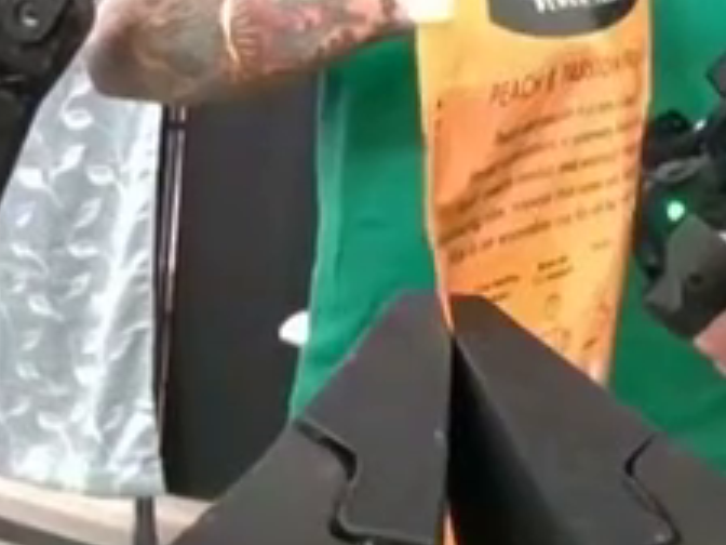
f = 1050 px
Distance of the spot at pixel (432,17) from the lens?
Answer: Depth: 11.2cm.
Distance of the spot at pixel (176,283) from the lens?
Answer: Depth: 241.8cm.
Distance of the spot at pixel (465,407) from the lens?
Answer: Depth: 8.9cm.
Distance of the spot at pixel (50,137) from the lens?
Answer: Depth: 246.2cm.
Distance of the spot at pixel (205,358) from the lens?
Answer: Depth: 242.6cm.
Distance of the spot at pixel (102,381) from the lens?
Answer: Depth: 253.2cm.
